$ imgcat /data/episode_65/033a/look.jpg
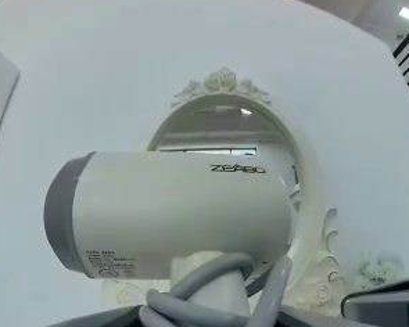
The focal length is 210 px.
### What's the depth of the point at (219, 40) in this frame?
Roughly 78.4 centimeters.

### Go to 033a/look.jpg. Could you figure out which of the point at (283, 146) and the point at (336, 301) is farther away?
The point at (283, 146).

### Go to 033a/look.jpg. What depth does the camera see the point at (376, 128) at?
Roughly 64.1 centimeters.

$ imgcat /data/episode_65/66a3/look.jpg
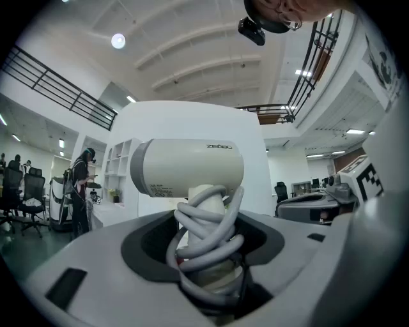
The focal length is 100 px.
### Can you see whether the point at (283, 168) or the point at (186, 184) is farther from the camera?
The point at (283, 168).

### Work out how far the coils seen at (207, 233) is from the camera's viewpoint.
Roughly 7.6 centimeters.

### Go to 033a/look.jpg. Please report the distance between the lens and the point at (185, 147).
Roughly 66.7 centimeters.

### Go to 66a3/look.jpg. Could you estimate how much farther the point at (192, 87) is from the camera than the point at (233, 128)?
Roughly 311.2 centimeters.

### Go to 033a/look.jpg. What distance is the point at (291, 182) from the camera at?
Roughly 58.8 centimeters.

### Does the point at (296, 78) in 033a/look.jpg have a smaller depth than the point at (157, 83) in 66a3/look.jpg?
Yes.

